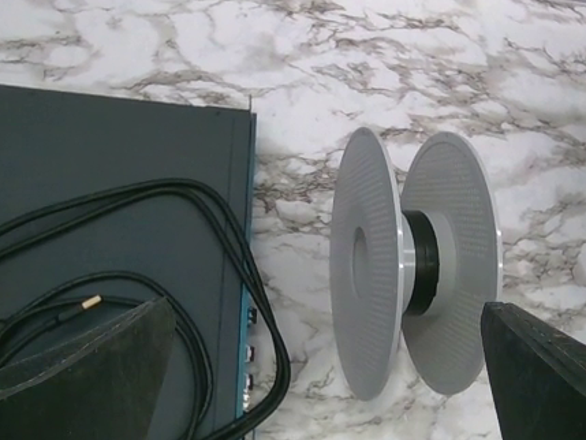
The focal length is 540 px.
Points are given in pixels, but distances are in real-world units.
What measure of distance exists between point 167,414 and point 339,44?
0.430m

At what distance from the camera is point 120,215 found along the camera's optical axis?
451 millimetres

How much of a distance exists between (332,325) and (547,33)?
48.4cm

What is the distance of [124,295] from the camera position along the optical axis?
424 mm

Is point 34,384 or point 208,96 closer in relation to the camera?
point 34,384

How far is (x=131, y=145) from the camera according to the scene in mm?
477

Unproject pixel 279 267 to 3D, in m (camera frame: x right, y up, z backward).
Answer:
(-0.012, -0.044, -0.496)

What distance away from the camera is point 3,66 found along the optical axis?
1.790ft

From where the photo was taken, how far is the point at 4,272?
1.378ft

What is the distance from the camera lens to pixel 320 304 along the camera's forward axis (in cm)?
48.4

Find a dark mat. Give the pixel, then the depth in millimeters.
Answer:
[37, 176], 455 millimeters

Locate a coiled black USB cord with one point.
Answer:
(105, 258)

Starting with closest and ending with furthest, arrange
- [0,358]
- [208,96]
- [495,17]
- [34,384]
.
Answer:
[34,384] < [0,358] < [208,96] < [495,17]

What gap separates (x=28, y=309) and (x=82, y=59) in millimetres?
271

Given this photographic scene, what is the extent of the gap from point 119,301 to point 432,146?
26.7 centimetres

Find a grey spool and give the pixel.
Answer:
(411, 258)

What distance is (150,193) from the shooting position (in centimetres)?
45.8

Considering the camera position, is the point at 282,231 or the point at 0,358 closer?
the point at 0,358

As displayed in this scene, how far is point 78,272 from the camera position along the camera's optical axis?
16.85 inches

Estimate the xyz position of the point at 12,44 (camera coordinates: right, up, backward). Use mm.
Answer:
(-269, 169, -557)
